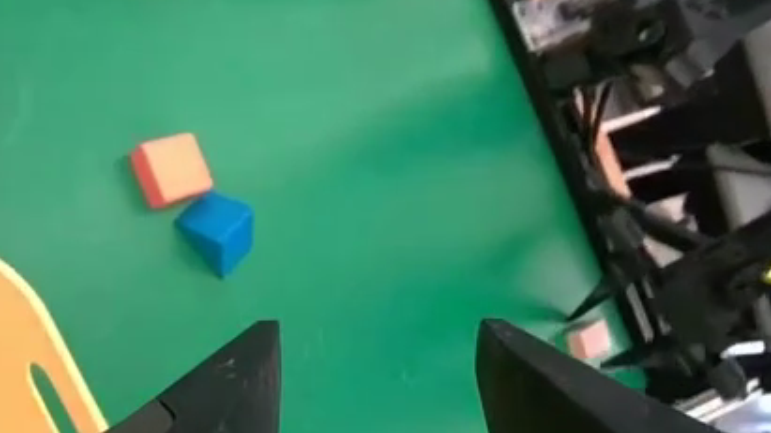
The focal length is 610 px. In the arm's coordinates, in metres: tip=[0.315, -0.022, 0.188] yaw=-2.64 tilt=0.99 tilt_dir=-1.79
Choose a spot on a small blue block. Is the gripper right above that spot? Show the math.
Small blue block: pixel (216, 218)
Going straight down, the gripper lands at: (8, 414)
Offset right in the image ≈ 0.078 m
Offset up in the image ≈ 0.099 m
Image right, in the arm's axes = (cos(yaw), sin(yaw)) = (cos(-2.64), sin(-2.64)) = (-0.877, -0.481)
Image up, in the arm's axes = (-sin(yaw), cos(yaw)) = (0.481, -0.877)
Move = offset right · image right + offset up · image up = 0.078 · (-0.877, -0.481) + 0.099 · (0.481, -0.877) = (-0.021, -0.124) m
Target = tip + move = (0.315, -0.022) + (-0.021, -0.124) = (0.294, -0.146) m
Length of the move = √((-0.021)² + (-0.124)²) = 0.126 m
Lined up (within 0.02 m)? 0.126 ≥ 0.02, so no
